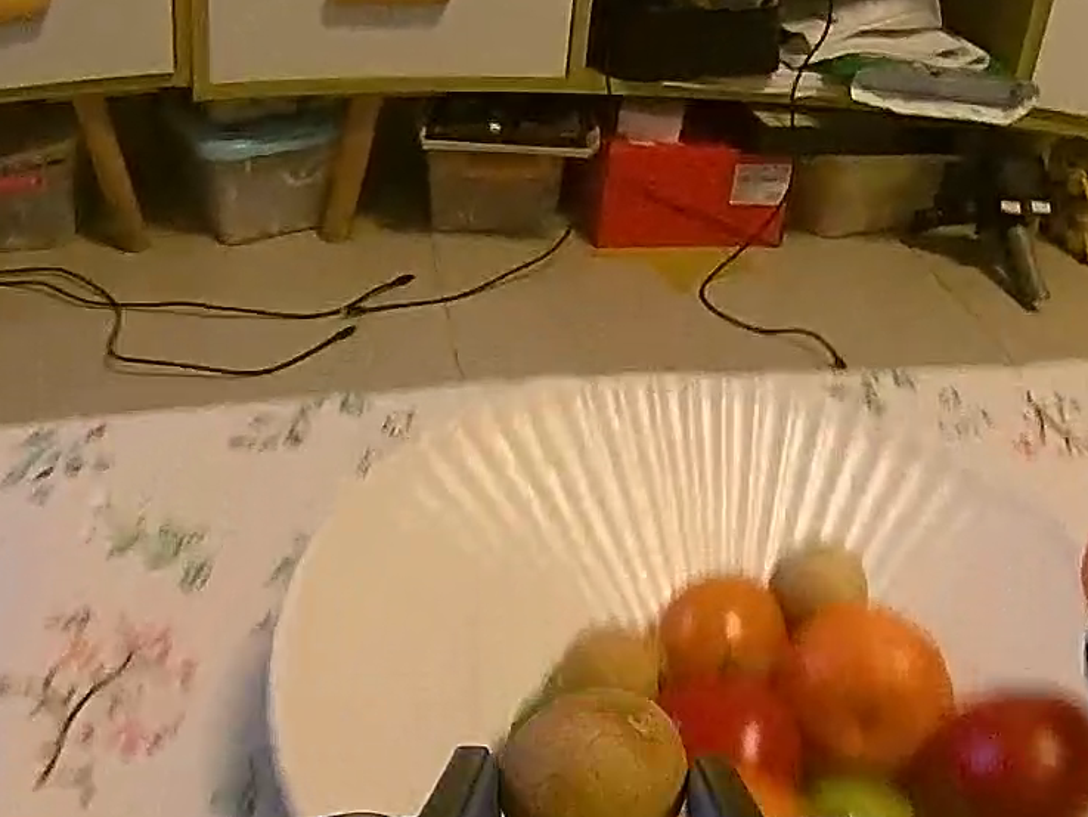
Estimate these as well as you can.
For my lab report, what is the width of the orange tomato seen at (x=864, y=678)?

around 1.5 inches

camera to the brown fruit seen at (x=594, y=771) distance pls

around 5.6 inches

Please compute the straight-line distance between the white plate seen at (x=561, y=511) and the orange tomato seen at (x=864, y=678).

around 3.5 inches

Estimate the camera's range to the white plate seen at (x=561, y=511).

around 11.0 inches

what is distance of the orange tomato seen at (x=864, y=678) to the camera

around 9.1 inches

